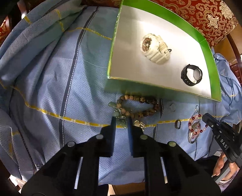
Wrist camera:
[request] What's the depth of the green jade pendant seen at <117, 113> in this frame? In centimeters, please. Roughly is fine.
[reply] 13 cm.
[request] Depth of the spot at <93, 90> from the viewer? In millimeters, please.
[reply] 134 mm.
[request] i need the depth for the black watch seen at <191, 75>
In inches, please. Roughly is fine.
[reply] 8 in.
